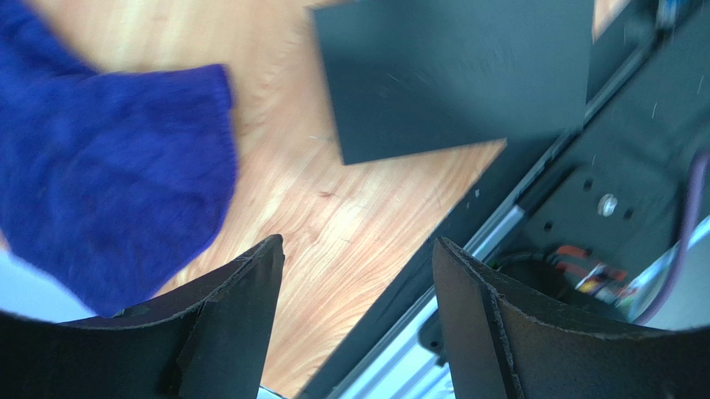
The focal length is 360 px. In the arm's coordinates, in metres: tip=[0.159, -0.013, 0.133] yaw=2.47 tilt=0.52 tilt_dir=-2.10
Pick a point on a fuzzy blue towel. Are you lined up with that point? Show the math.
Fuzzy blue towel: at (119, 159)
Spot straight below the gripper: (374, 167)
Error right in the image ≈ -0.200 m
Error up in the image ≈ 0.004 m
Image right, in the arm's axes = (cos(yaw), sin(yaw)) = (cos(2.47), sin(2.47)) = (-0.783, 0.622)
Image up, in the arm's axes = (-sin(yaw), cos(yaw)) = (-0.622, -0.783)
Move = error right × image right + error up × image up = -0.200 × (-0.783, 0.622) + 0.004 × (-0.622, -0.783) = (0.154, -0.128) m
New position = tip + move = (0.159, -0.013) + (0.154, -0.128) = (0.313, -0.141) m
Length of the move = √(0.154² + (-0.128)²) = 0.200 m
Lined up (within 0.02 m)? 0.200 ≥ 0.02, so no
